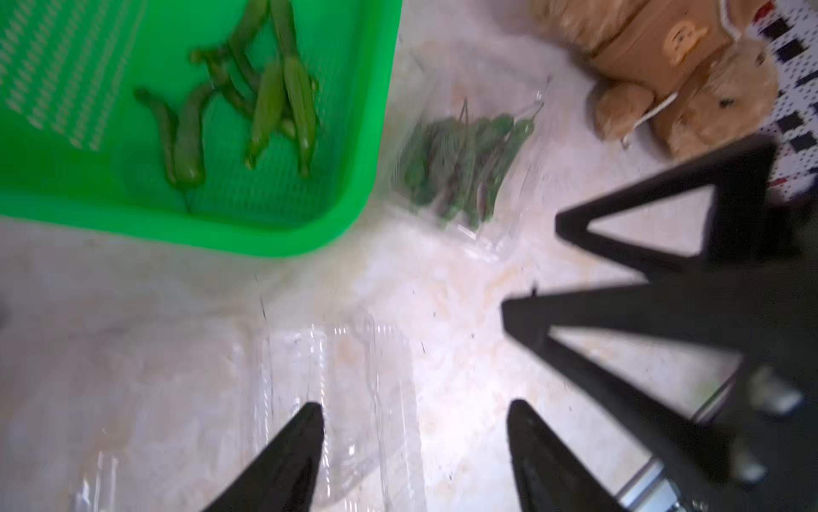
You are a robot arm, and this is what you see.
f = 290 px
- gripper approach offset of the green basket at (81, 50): 23.9cm
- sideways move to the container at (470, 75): right 7.1cm
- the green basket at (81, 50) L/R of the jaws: left
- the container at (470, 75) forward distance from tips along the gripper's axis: 33.2cm
